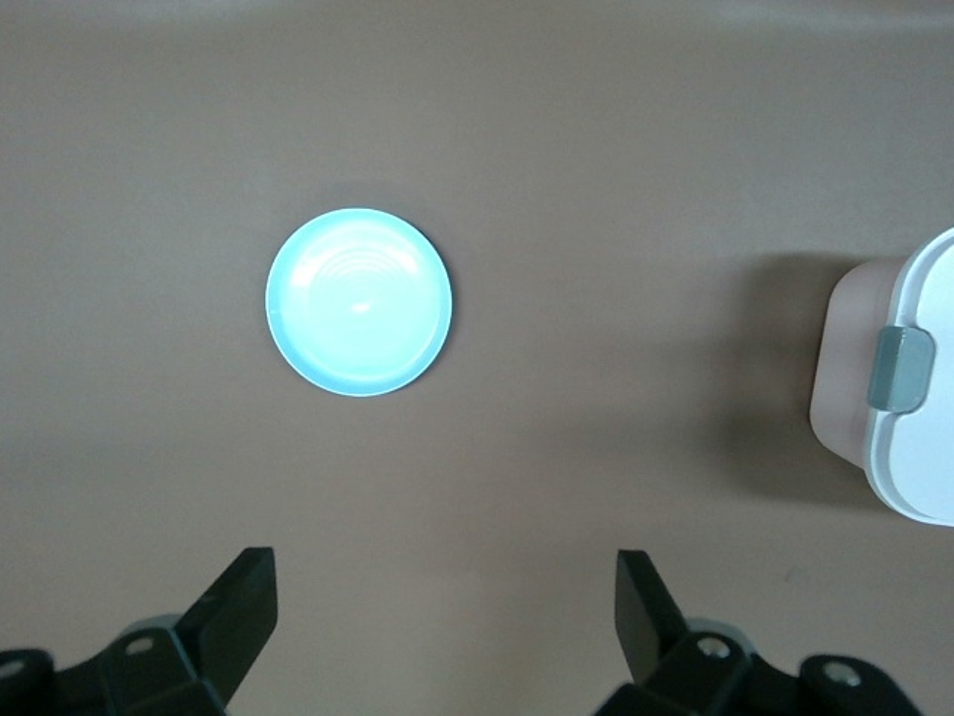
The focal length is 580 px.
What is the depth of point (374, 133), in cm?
57.2
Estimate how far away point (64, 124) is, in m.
0.576
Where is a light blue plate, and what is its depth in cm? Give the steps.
Position in the image: (359, 287)
Opposite edges: (358, 209), (358, 396)
Apparent span = 396 − 209 = 187 px
Physical span ≈ 18.6 cm
Distance from the camera = focal length × physical span / apparent span = 580 × 18.6 / 187 = 57.7 cm
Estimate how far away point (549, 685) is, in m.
0.638
